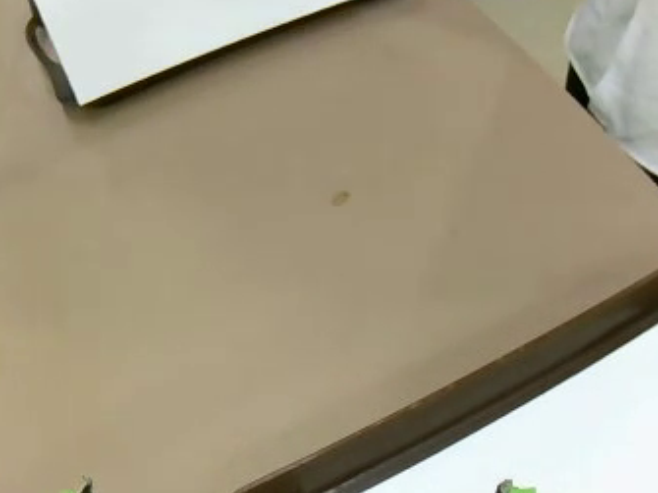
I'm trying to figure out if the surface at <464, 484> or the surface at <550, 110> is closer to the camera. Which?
The surface at <464, 484>.

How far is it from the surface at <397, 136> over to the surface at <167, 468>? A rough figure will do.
34 centimetres.

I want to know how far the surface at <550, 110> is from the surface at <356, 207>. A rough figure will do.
21 centimetres.

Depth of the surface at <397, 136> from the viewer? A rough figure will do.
62 centimetres.

